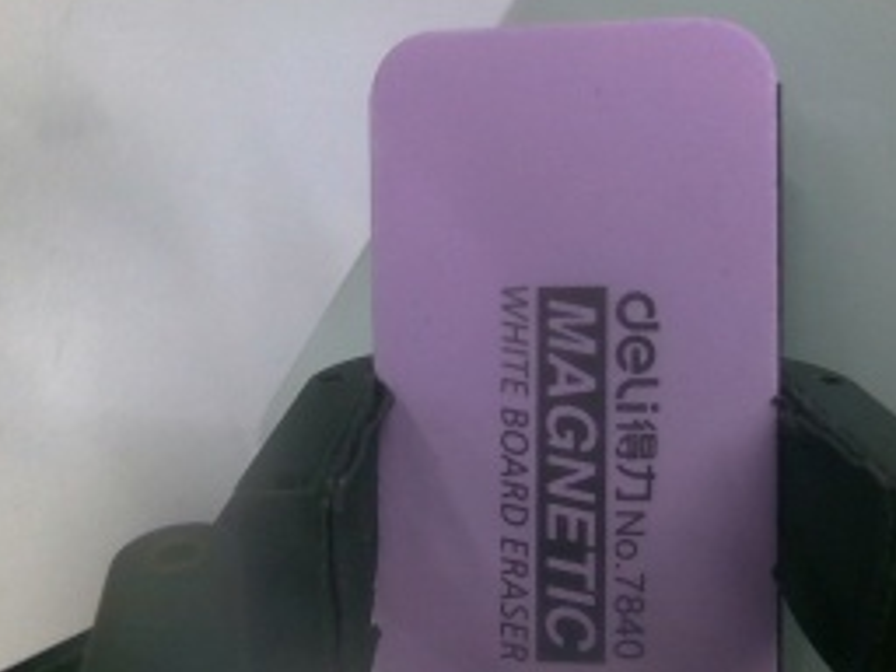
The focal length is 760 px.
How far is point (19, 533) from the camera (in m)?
0.20
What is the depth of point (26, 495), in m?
0.20
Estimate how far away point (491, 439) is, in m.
0.09
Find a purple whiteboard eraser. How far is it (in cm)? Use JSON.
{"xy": [572, 145], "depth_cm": 8.8}
